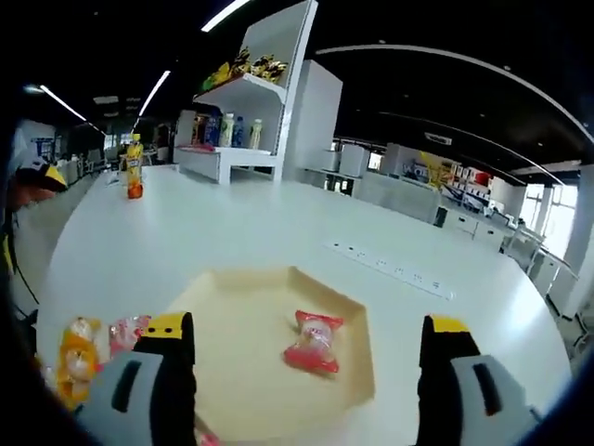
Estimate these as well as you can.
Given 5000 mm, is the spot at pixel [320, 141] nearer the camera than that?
Yes.
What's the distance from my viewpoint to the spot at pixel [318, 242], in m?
0.421 m.
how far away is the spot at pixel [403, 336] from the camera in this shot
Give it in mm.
193 mm.
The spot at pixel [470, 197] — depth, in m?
5.136 m.
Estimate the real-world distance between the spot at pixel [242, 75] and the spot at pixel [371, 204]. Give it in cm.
87.2 cm.
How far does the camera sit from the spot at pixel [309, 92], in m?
2.431 m.
